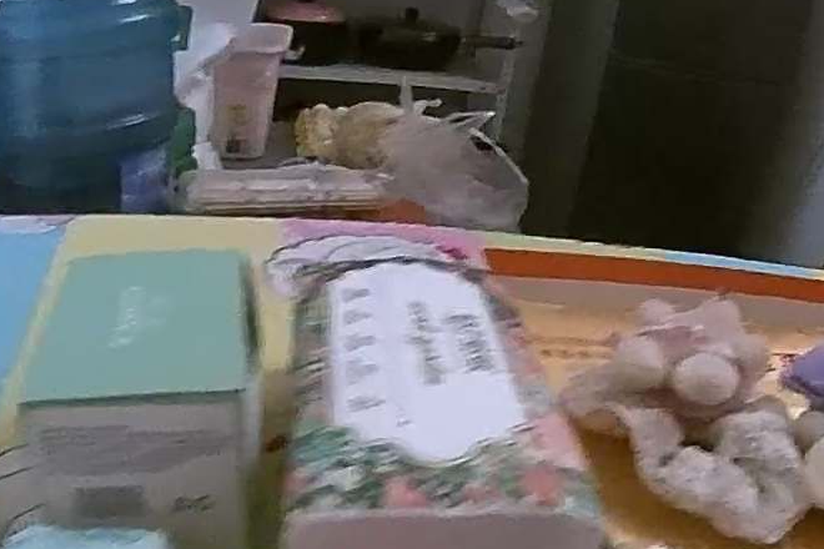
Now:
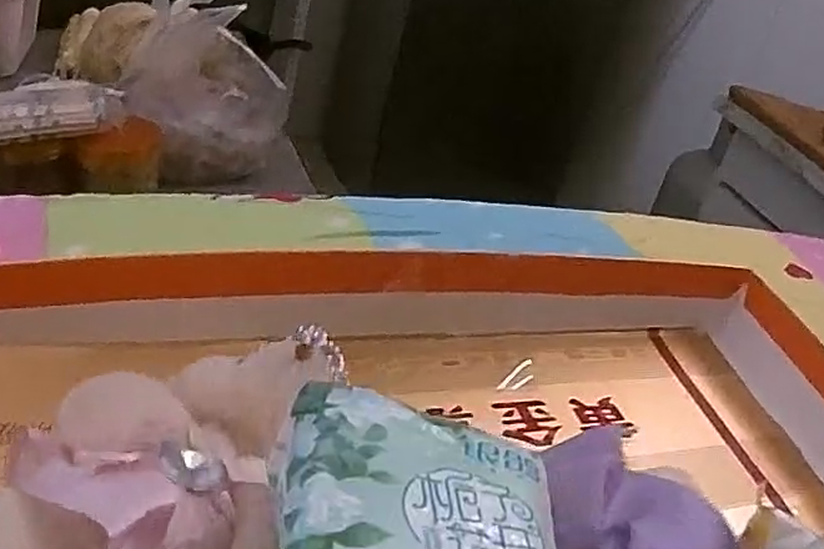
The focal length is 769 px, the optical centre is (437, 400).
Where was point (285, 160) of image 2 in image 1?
hidden
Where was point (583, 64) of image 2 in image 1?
[745, 167]
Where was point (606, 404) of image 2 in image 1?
out of view
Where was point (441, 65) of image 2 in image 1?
[622, 168]
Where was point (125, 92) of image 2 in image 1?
[393, 178]
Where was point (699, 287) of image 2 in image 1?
out of view
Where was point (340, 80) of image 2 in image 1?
[527, 180]
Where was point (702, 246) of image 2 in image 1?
out of view
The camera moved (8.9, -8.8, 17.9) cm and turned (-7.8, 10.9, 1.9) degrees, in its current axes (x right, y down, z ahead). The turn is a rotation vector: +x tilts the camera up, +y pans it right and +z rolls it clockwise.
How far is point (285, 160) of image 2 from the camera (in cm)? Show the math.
Match in image 1: hidden, so can't triangulate
Depth ≈ 94.3 cm
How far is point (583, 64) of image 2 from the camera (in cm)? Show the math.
Match in image 1: (745, 167)
Lens distortion: too large to triangulate
Depth ≈ 177.2 cm
